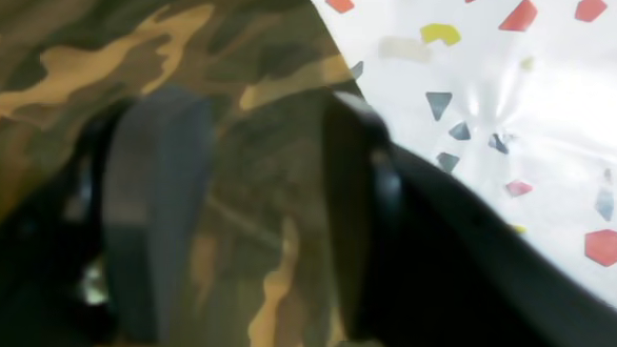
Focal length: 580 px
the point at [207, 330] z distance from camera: 7.6 inches
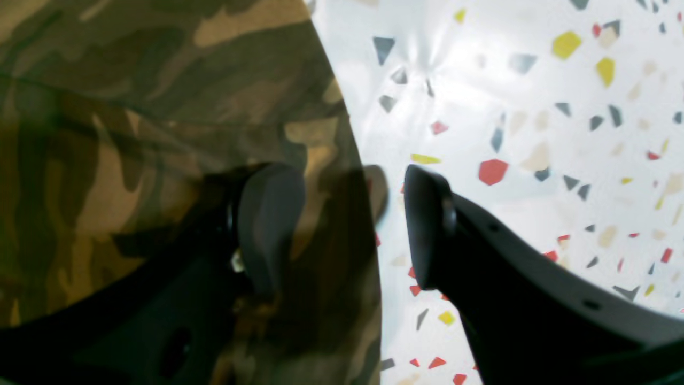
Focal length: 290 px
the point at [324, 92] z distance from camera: 4.3 inches
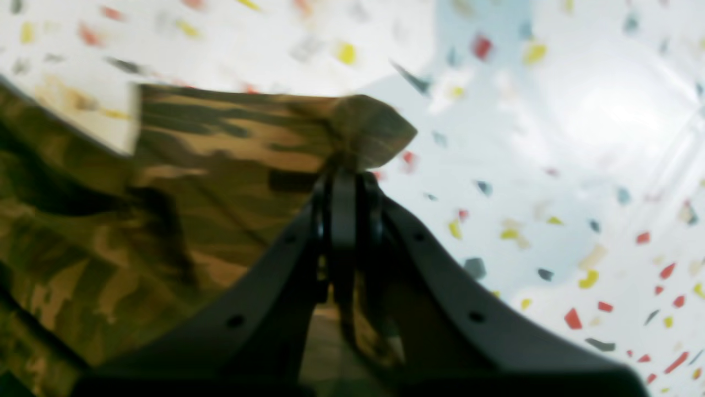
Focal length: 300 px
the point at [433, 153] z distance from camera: 6.2 inches
